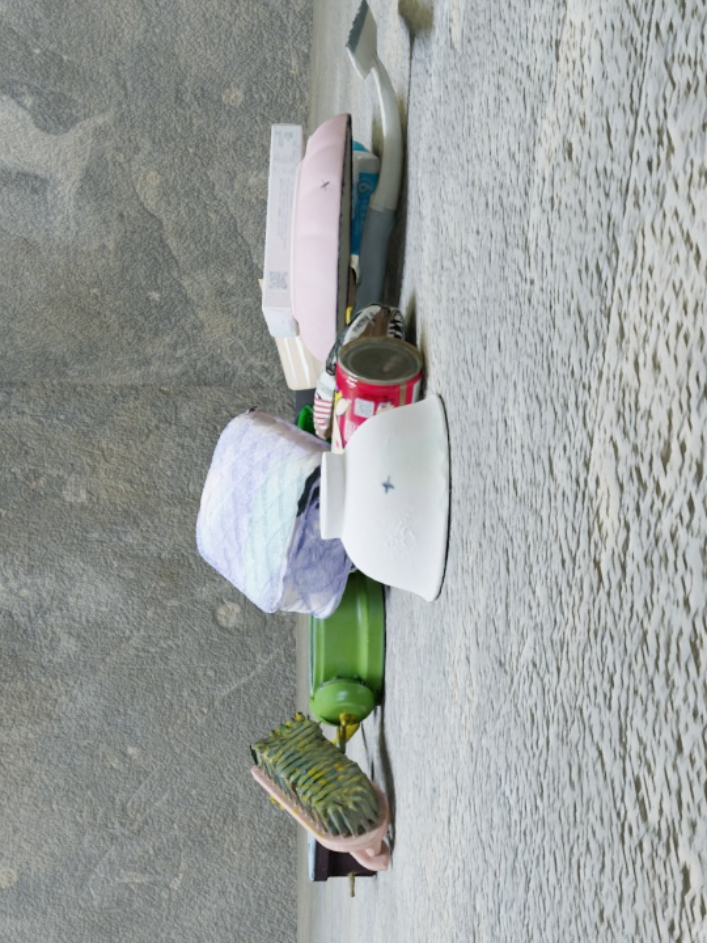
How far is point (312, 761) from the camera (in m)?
1.05
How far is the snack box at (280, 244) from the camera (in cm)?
99.3
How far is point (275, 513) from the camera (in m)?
0.93
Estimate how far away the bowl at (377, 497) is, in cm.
68.3
